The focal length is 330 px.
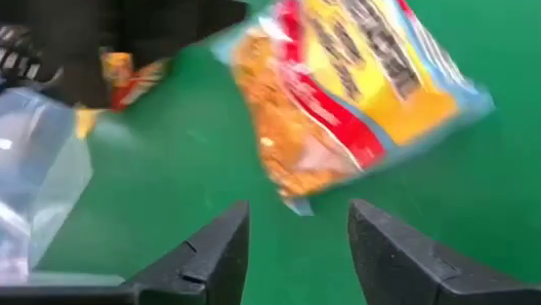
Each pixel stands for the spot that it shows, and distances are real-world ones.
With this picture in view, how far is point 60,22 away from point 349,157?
133 mm

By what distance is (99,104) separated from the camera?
0.139 metres

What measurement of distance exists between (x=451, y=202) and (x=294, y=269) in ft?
0.320

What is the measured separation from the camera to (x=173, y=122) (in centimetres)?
33.9

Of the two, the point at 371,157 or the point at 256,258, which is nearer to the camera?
the point at 371,157

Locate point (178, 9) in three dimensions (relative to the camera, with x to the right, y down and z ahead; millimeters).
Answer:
(-47, -74, 174)

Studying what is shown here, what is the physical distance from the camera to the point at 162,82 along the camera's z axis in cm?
37.9

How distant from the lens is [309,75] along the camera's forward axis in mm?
189

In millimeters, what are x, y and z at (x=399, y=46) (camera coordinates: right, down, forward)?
(61, -50, 158)

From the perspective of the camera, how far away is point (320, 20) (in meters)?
0.194

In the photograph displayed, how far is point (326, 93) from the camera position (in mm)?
179

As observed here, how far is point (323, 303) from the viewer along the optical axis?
0.184 m

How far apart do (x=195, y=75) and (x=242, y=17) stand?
146 millimetres

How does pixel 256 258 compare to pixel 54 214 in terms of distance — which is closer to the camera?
pixel 256 258

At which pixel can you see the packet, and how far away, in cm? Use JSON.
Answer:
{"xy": [360, 90], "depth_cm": 16.7}

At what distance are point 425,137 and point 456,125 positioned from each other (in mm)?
15

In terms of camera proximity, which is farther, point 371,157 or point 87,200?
point 87,200

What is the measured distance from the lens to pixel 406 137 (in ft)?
0.512
